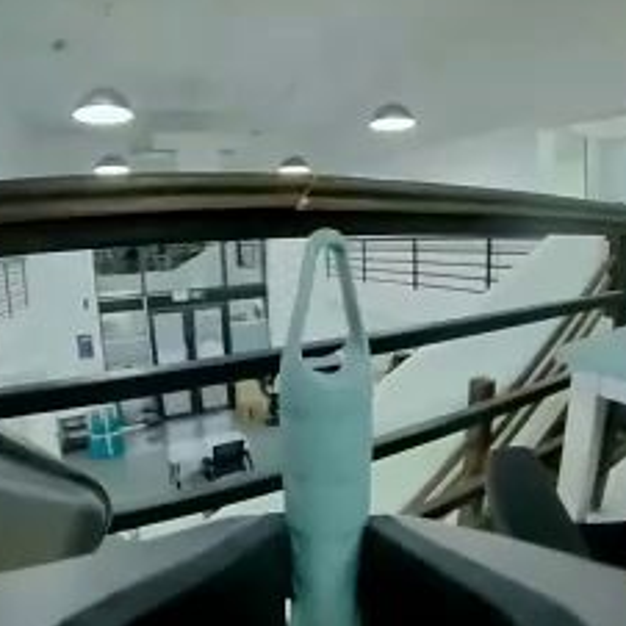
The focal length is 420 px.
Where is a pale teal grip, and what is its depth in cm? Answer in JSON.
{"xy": [328, 414], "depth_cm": 9.8}
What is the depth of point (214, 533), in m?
0.093
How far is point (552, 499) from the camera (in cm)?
44.0
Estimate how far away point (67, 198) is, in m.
0.380
